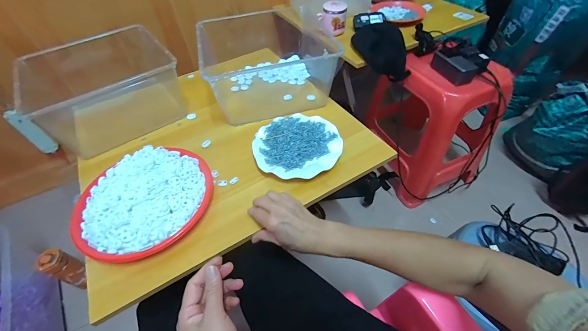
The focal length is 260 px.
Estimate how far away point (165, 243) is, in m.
0.468
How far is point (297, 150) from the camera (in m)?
0.559
